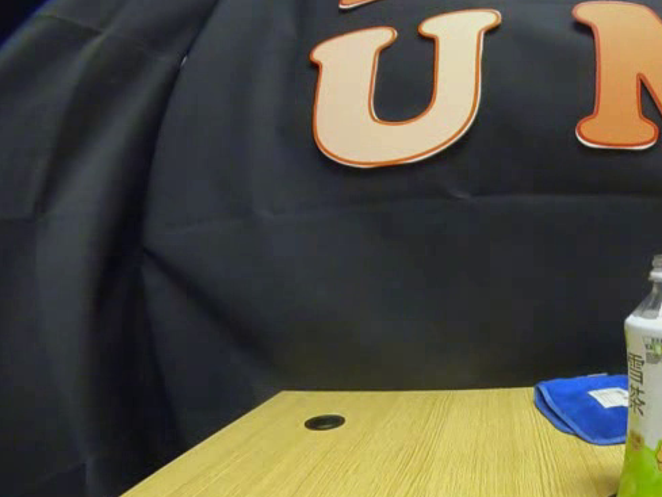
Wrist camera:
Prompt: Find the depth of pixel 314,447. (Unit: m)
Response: approx. 0.454 m

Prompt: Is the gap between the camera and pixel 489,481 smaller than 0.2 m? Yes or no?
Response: no

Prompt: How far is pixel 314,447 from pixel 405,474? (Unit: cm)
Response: approx. 13.4 cm

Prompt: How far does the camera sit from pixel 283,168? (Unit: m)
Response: approx. 0.681 m

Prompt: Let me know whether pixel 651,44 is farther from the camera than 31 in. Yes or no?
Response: no

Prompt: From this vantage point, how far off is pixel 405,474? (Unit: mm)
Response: approx. 355 mm

